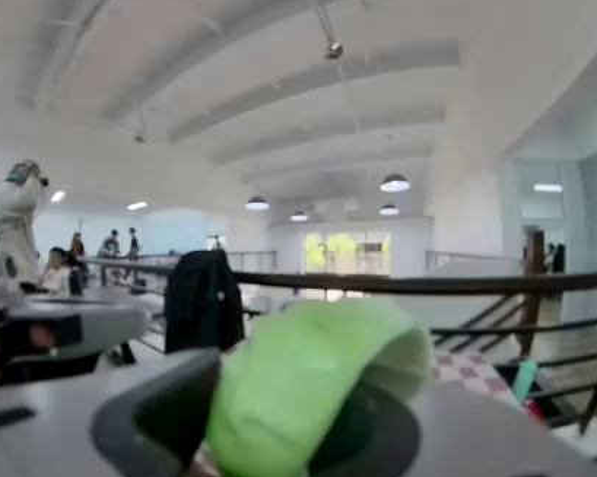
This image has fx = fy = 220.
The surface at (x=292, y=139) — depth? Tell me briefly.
Depth: 5.01 meters.
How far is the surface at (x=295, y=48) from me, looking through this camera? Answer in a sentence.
Its depth is about 2.66 meters.
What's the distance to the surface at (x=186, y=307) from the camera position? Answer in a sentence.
It's about 0.98 meters away.
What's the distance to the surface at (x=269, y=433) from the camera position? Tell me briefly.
Estimated at 0.06 meters.
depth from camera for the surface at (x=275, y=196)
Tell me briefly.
About 6.88 meters.
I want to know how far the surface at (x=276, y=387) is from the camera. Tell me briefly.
Maybe 0.07 meters.
